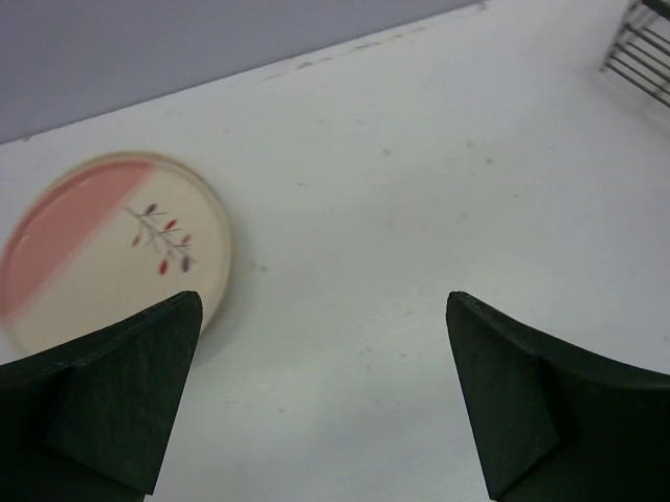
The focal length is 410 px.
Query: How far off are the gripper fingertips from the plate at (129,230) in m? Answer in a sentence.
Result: It measures 0.296 metres.
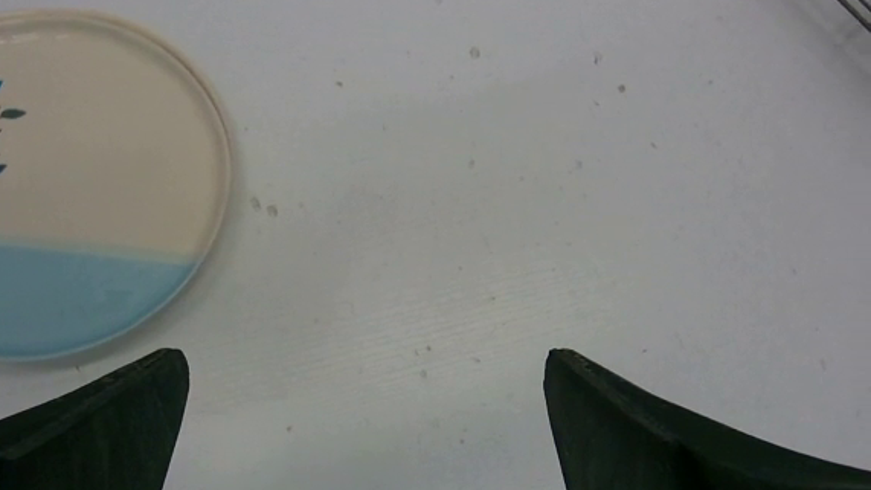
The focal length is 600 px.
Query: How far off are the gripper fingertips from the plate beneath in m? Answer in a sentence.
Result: It measures 0.295 metres.
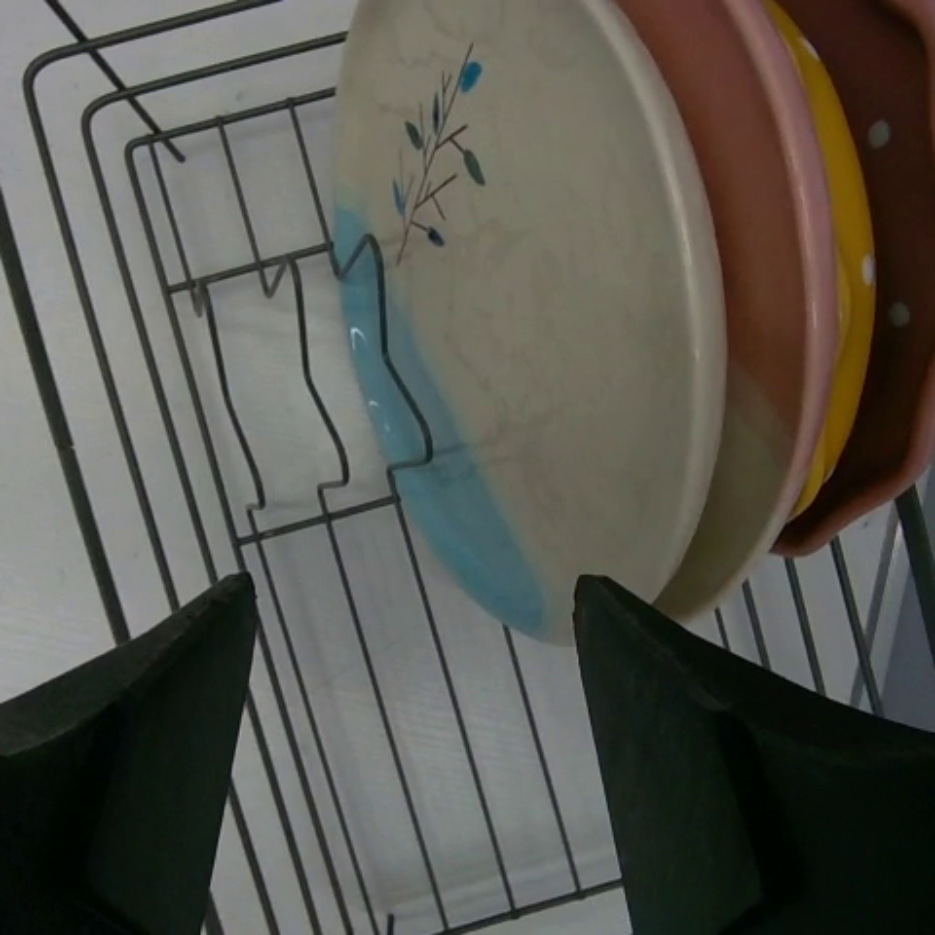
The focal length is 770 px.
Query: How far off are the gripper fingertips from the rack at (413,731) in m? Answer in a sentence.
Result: It measures 0.222 metres.
